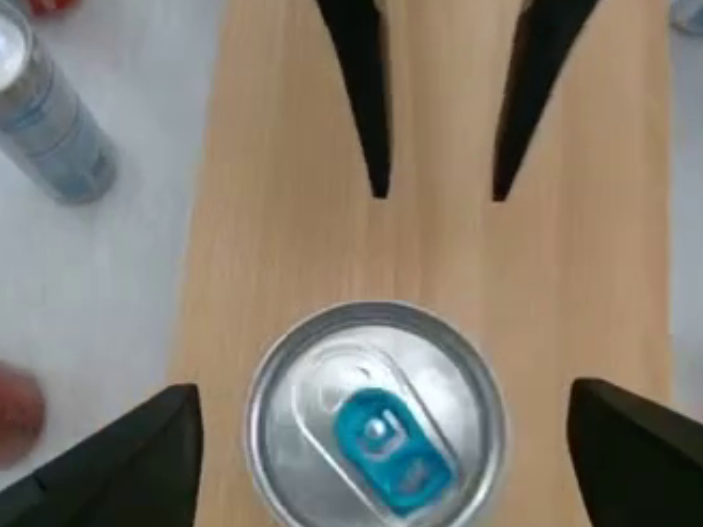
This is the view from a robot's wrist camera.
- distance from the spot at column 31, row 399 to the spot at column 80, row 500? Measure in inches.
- 14.2 inches.
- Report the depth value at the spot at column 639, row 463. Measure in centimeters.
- 8.7 centimeters.
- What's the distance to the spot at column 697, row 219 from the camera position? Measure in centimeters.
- 45.6 centimeters.
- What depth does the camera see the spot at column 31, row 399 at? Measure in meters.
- 0.384 meters.
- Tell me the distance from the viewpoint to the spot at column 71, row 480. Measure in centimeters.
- 6.9 centimeters.
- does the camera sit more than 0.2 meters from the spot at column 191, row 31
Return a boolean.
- True
